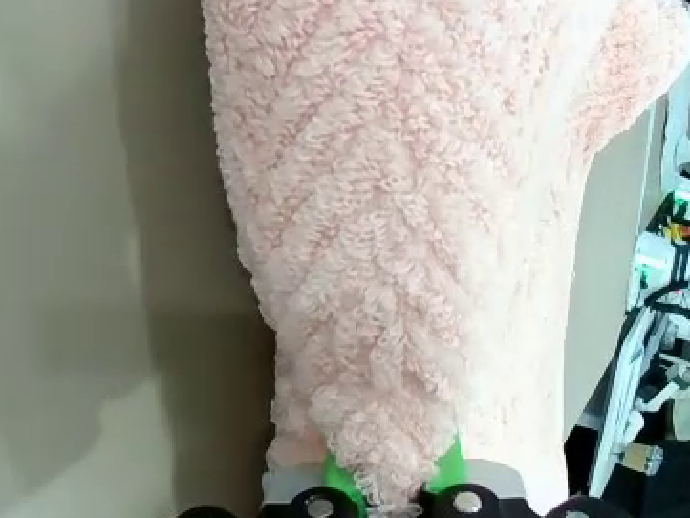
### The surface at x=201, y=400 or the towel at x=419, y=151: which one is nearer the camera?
The towel at x=419, y=151 is closest.

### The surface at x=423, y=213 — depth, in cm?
That's 11.5 centimetres.

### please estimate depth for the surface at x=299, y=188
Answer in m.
I'd estimate 0.117 metres.

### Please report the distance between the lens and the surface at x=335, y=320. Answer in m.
0.122 metres or so.

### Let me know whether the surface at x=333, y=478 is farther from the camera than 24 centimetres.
no

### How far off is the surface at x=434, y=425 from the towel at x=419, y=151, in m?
Around 0.050 metres, point to point.

